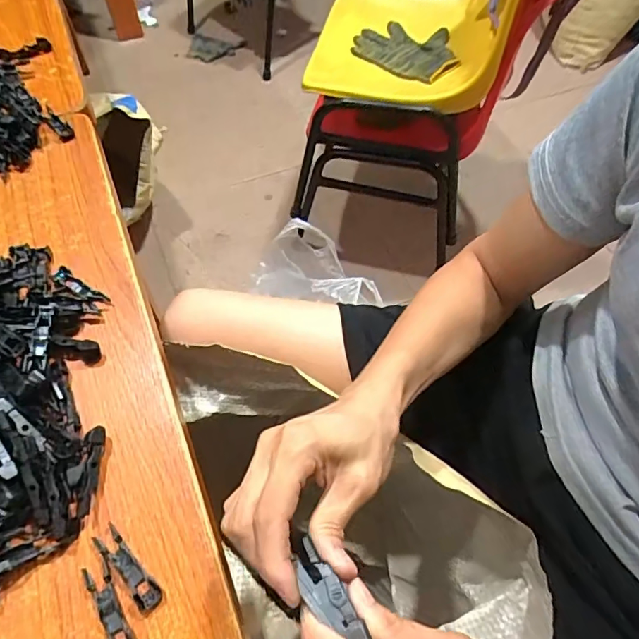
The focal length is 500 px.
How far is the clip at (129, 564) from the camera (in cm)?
29.5
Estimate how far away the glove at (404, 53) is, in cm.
97.5
